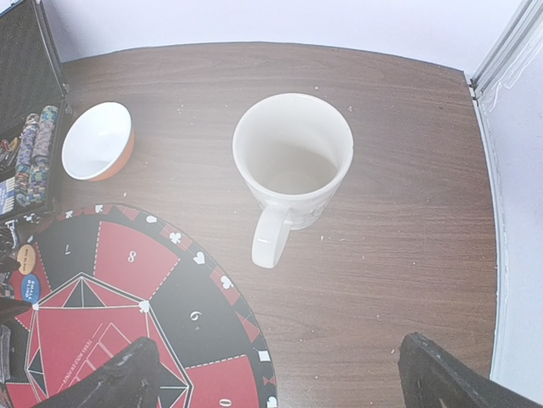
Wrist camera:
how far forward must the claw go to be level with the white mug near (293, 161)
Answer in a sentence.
Measured along the approach axis, the fingertips are short of the white mug near (293, 161) by 24.9 cm.

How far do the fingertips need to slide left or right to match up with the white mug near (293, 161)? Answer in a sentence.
The TCP must translate sideways to align with the white mug near (293, 161), by 1.8 cm right.

